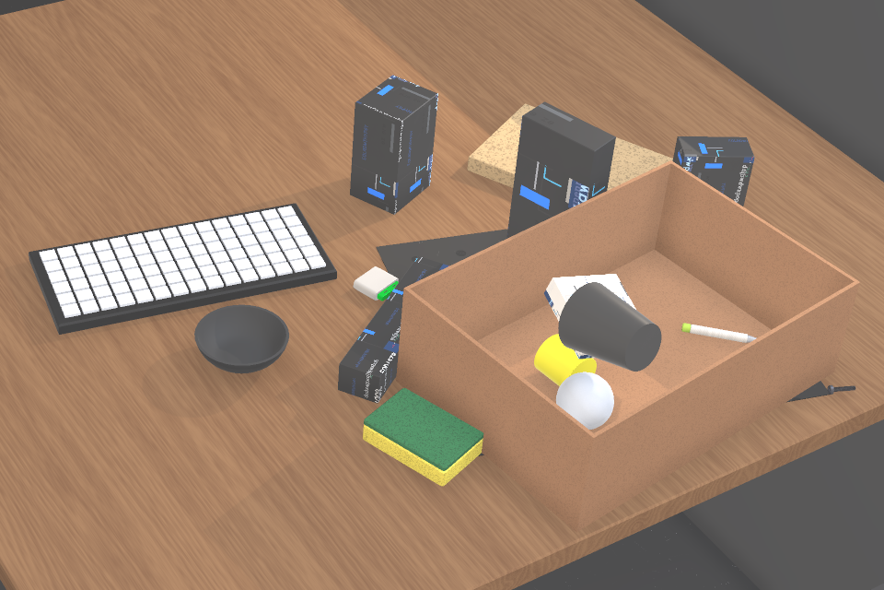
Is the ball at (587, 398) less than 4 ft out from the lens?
No.
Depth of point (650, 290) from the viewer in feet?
6.3 ft.
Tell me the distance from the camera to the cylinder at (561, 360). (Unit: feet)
5.8 ft.
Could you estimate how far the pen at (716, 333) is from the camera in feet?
6.1 ft.
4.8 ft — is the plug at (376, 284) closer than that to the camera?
No.
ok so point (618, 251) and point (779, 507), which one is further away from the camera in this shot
Point (779, 507).
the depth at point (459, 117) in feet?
7.1 ft.
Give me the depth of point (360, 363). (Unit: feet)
5.7 ft.
